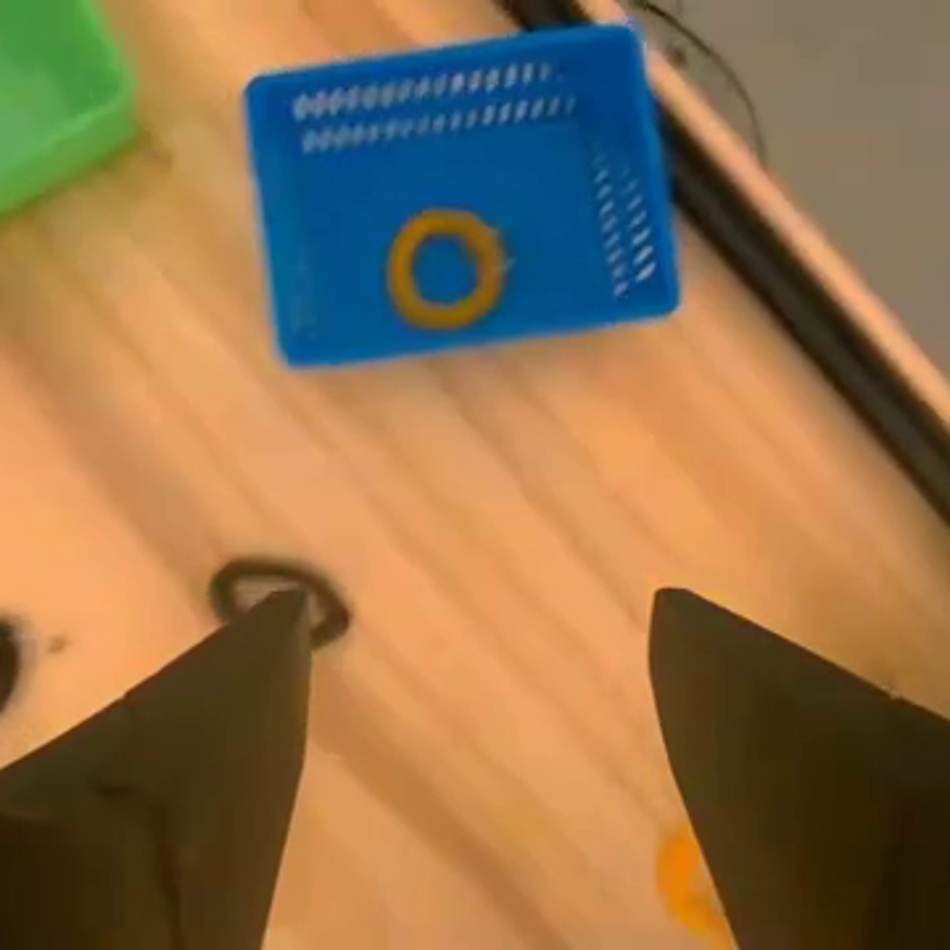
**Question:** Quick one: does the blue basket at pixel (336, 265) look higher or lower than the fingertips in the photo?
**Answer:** higher

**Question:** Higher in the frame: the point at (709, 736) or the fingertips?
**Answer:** the fingertips

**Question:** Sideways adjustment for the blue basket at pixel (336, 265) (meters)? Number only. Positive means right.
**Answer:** -0.042

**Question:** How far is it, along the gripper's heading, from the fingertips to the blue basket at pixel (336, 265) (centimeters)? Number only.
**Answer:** 28.9

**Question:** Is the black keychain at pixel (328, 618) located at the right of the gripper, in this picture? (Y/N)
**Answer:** N

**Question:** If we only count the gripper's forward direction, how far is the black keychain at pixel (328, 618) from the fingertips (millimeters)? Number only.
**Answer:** 233

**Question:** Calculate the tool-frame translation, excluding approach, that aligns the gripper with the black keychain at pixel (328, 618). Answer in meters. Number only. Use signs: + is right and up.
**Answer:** -0.045, -0.132

